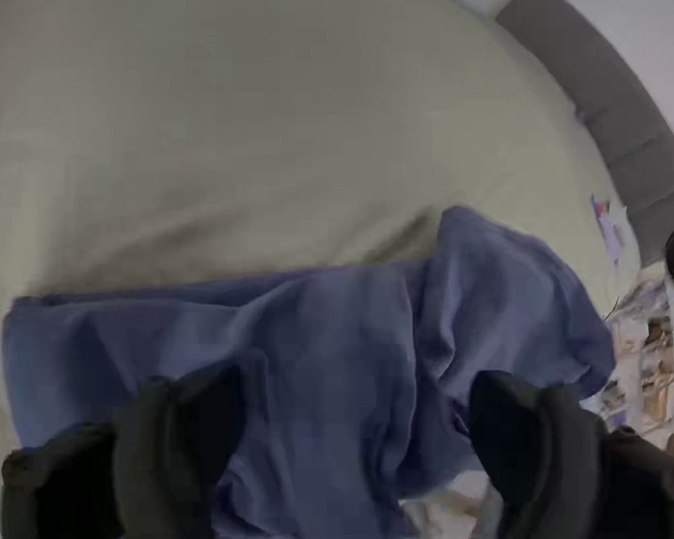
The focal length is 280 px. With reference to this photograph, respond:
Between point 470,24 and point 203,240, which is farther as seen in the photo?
point 470,24

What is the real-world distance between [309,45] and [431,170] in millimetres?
160

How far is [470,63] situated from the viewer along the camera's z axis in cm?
33.6

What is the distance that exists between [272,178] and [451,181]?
0.163m

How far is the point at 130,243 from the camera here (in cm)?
12.4

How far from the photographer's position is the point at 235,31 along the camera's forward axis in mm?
167

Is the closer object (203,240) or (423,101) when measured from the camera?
(203,240)

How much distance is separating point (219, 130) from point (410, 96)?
0.189 m

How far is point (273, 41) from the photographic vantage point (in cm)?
18.0

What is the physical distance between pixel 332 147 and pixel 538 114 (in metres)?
0.549

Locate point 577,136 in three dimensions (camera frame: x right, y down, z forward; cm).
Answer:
(67.6, -36.9, 52.6)

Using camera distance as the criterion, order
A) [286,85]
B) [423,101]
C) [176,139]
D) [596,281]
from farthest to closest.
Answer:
[596,281]
[423,101]
[286,85]
[176,139]

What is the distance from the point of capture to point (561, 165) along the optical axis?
1.333ft

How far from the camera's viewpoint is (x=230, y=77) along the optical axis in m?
0.161

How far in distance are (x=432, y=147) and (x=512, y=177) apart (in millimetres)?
149

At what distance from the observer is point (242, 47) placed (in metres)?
0.167

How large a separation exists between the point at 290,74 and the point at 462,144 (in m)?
0.188

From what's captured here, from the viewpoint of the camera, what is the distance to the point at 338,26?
8.62 inches

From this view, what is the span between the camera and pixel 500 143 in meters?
0.301

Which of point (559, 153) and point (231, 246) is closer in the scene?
point (231, 246)

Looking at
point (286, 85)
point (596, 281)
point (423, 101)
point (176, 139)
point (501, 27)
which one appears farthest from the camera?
point (501, 27)

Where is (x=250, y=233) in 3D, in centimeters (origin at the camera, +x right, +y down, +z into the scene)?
(-4.9, -2.0, 15.3)

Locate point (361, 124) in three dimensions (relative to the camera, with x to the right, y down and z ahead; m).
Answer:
(0.018, -0.114, 0.199)
